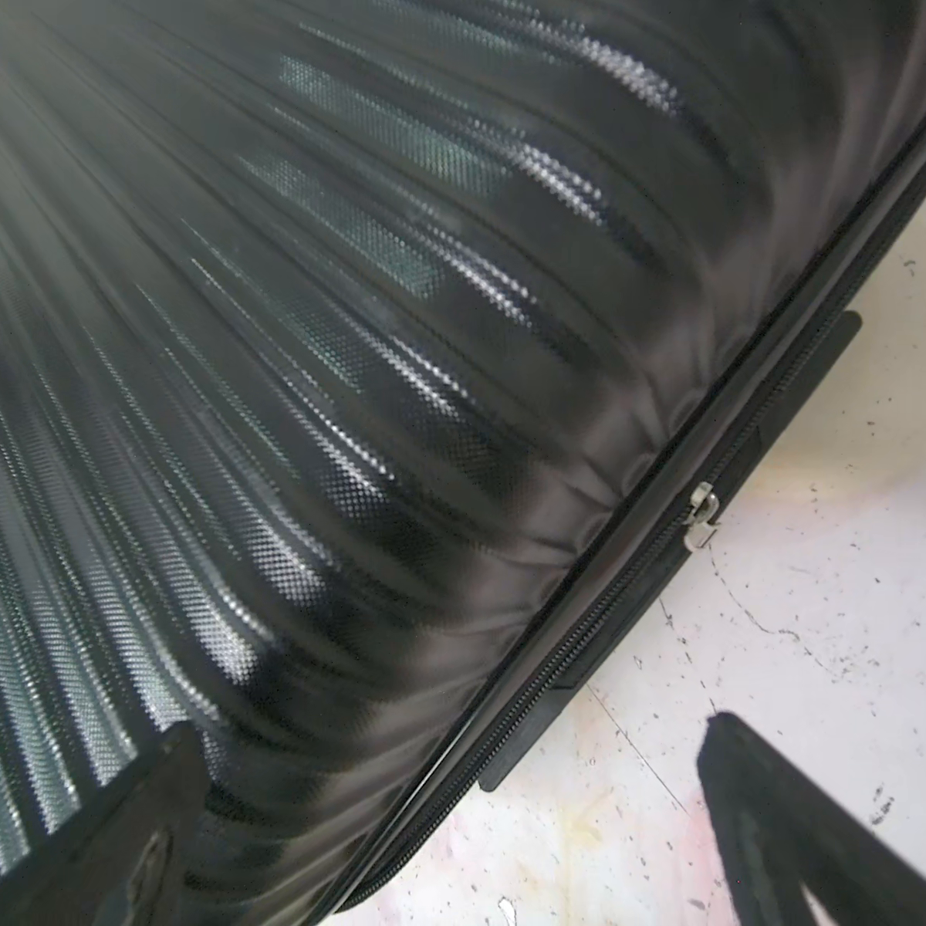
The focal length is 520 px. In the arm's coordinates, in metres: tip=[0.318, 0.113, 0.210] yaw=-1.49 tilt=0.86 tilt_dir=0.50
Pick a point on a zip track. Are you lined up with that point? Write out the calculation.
Zip track: at (576, 635)
Going straight down, the gripper lands at: (610, 677)
Offset right in the image ~ 0.011 m, ignoring height (the point only appears left of the landing spot because of the viewpoint)
Offset up in the image ~ 0.019 m
Image right, in the arm's axes = (cos(yaw), sin(yaw)) = (cos(-1.49), sin(-1.49)) = (0.081, -0.997)
Image up, in the arm's axes = (-sin(yaw), cos(yaw)) = (0.997, 0.081)
Move = offset right * image right + offset up * image up = 0.011 * (0.081, -0.997) + 0.019 * (0.997, 0.081) = (0.020, -0.009) m
Goal = tip + move = (0.318, 0.113) + (0.020, -0.009) = (0.338, 0.104) m
Length of the move = sqrt(0.020**2 + (-0.009)**2) = 0.022 m
Lined up (within 0.02 m)? 0.022 >= 0.02, so no
